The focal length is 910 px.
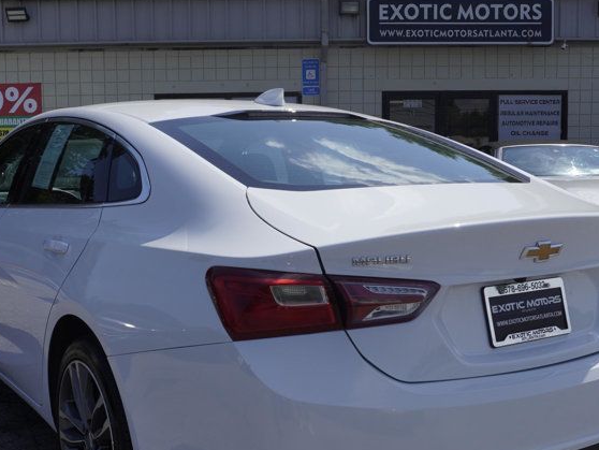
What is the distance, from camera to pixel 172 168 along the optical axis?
114 inches

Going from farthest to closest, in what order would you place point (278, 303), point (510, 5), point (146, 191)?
point (510, 5), point (146, 191), point (278, 303)

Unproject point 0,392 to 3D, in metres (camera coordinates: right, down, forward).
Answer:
(-1.57, 0.88, 4.69)

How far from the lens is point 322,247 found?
91.7 inches

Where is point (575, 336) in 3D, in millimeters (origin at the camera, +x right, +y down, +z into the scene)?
(800, 325, 2667)

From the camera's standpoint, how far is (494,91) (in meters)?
15.3

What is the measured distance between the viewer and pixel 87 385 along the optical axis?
2942mm

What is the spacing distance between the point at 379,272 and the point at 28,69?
13.1 m

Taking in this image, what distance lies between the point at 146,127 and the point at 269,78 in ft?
38.2

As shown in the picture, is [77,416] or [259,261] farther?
[77,416]

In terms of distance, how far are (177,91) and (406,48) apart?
3768mm

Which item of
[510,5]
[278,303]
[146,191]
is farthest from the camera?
[510,5]

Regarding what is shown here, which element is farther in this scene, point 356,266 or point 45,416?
point 45,416

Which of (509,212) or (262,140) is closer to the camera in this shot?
(509,212)

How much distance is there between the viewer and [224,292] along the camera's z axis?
7.69 feet

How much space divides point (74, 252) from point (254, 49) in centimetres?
1201

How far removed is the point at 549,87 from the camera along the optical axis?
50.5 ft

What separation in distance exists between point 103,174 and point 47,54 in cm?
1191

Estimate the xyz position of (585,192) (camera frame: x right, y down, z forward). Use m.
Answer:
(2.61, -0.29, 8.49)

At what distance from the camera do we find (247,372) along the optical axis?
2.26 meters

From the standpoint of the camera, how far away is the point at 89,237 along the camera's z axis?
9.79ft

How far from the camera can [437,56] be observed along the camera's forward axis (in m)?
15.1

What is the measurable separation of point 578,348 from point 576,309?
0.11 meters
